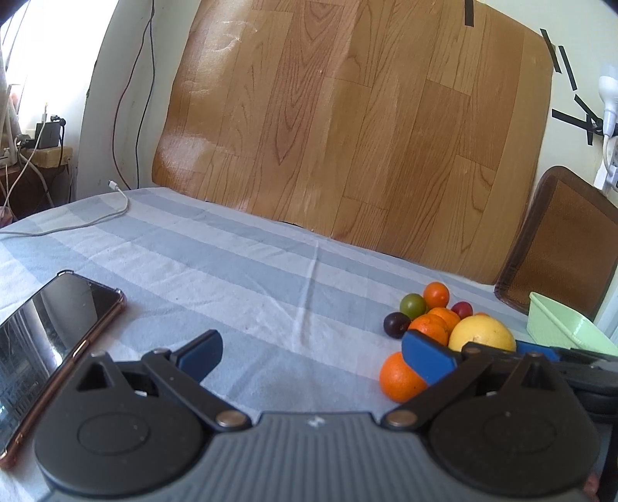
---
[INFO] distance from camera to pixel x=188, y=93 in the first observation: 48.2 centimeters
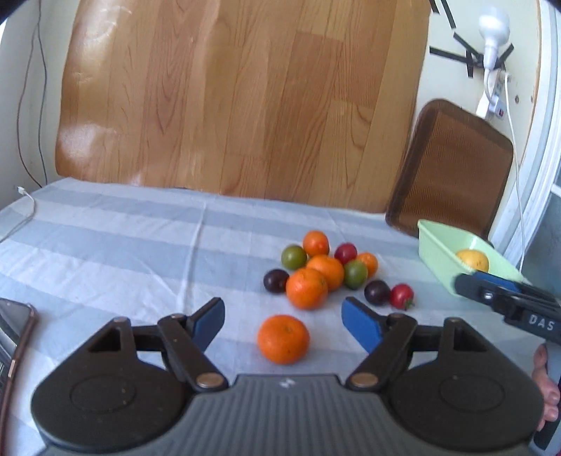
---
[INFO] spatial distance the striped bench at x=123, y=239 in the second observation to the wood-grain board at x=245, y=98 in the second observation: 32.3 centimeters
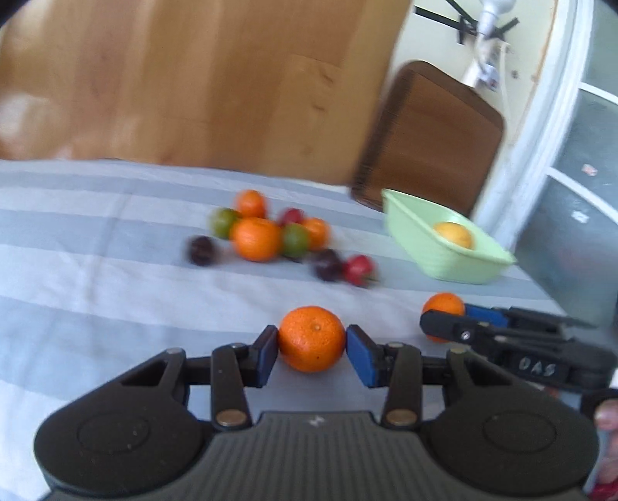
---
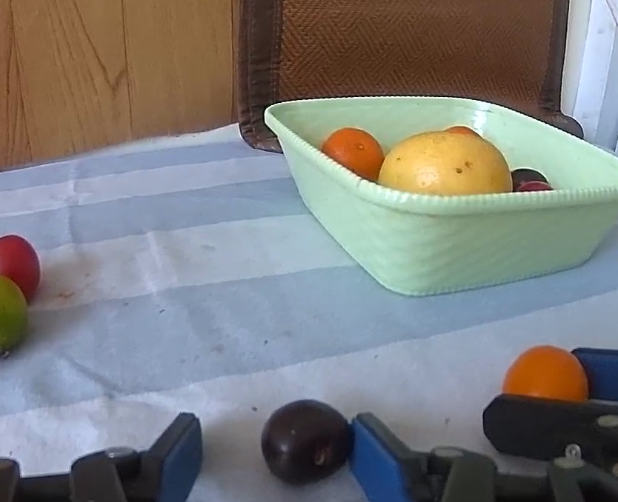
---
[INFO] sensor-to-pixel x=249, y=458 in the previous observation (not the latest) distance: 4.6 centimeters
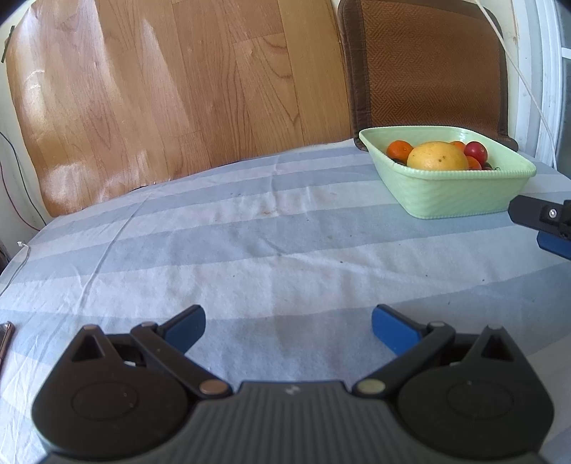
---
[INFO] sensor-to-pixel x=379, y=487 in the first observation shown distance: 3.9 centimeters
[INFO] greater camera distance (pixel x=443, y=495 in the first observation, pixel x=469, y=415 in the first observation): Pixel x=469, y=415 in the first observation
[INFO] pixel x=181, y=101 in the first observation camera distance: 49.1 centimeters
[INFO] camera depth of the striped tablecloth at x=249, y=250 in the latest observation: 22.8 centimeters
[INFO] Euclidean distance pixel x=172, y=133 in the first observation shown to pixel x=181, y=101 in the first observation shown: 7.4 centimeters
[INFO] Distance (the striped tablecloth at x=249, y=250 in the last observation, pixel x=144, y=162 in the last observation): 38.9 centimeters
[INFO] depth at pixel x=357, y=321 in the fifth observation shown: 15.5 centimeters
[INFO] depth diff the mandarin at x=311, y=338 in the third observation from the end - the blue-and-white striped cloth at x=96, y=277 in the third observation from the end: -2.3 centimeters
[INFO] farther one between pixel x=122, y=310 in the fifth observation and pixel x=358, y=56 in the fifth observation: Pixel x=358, y=56 in the fifth observation
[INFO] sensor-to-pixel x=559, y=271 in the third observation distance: 51.1 centimeters
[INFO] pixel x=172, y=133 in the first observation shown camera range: 51.8 centimeters
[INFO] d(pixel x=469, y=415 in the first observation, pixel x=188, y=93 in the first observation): 66.0 centimeters
